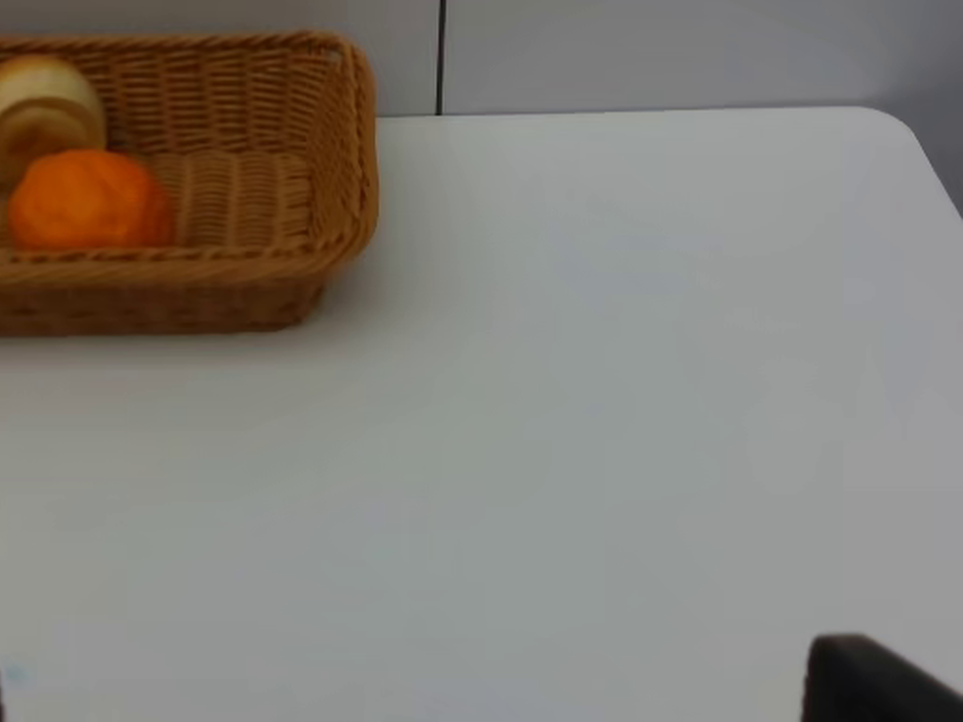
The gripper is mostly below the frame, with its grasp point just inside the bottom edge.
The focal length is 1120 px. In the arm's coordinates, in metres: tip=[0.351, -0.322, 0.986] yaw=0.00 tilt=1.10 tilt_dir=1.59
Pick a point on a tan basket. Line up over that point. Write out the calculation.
Tan basket: at (331, 243)
Where the gripper would land: below the picture
Offset right in the picture ≈ -0.024 m
Offset up in the picture ≈ 0.321 m
Picture right, in the arm's axes = (cos(yaw), sin(yaw)) = (cos(0.00), sin(0.00)) = (1.000, 0.000)
Picture up, in the arm's axes = (-sin(yaw), cos(yaw)) = (0.000, 1.000)
Move = offset right × picture right + offset up × picture up = -0.024 × (1.000, 0.000) + 0.321 × (0.000, 1.000) = (-0.024, 0.321) m
Target = tip + move = (0.351, -0.322) + (-0.024, 0.321) = (0.327, -0.001) m
Distance to move = √((-0.024)² + 0.321²) = 0.322 m
Lined up to begin with (within 0.02 m)? 0.322 ≥ 0.02, so no
